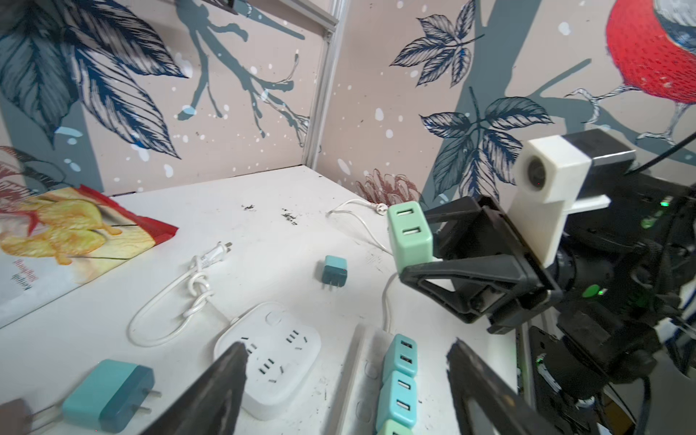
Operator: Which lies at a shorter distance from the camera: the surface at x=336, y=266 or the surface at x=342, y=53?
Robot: surface at x=336, y=266
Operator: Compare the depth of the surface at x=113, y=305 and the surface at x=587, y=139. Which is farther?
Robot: surface at x=113, y=305
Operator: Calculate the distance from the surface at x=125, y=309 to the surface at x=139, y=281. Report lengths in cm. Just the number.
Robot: 4.3
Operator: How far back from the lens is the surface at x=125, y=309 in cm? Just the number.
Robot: 29.3
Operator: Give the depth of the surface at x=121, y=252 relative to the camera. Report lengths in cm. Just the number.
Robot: 33.4
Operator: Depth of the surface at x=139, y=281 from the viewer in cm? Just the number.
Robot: 32.8
